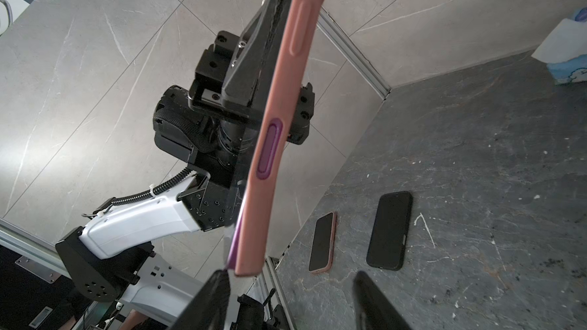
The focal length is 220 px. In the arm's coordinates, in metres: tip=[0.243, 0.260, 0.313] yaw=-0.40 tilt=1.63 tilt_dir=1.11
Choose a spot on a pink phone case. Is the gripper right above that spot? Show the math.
Pink phone case: at (288, 92)
Going straight down, the gripper lands at: (287, 280)
Offset right in the image: about 0.052 m
Offset up in the image: about 0.013 m
Image right, in the arm's axes = (cos(yaw), sin(yaw)) = (cos(-0.40), sin(-0.40)) = (0.921, -0.389)
Image up, in the arm's axes = (-sin(yaw), cos(yaw)) = (0.389, 0.921)
Move = offset right * image right + offset up * image up = 0.052 * (0.921, -0.389) + 0.013 * (0.389, 0.921) = (0.053, -0.008) m
New position = tip + move = (0.243, 0.260) + (0.053, -0.008) = (0.296, 0.252) m
Distance to move = sqrt(0.053^2 + (-0.008)^2) = 0.054 m
Lined up (within 0.02 m)? 0.054 >= 0.02, so no
